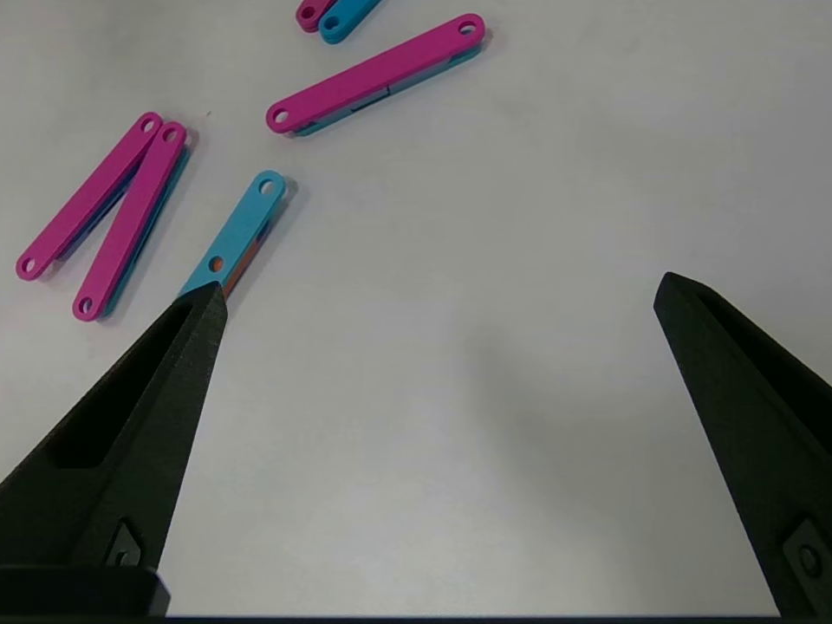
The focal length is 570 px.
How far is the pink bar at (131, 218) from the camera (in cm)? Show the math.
Actual size ≈ 12.8 cm
Edges: (83, 319), (178, 123)
Size in pixels = √((178 − 83)² + (319 − 123)²) = 218 px
Distance = focal length × actual size / size in pixels = 570 × 12.8 / 218 = 33.5 cm
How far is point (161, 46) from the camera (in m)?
0.379
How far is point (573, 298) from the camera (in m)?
0.257
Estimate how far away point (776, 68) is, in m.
0.262
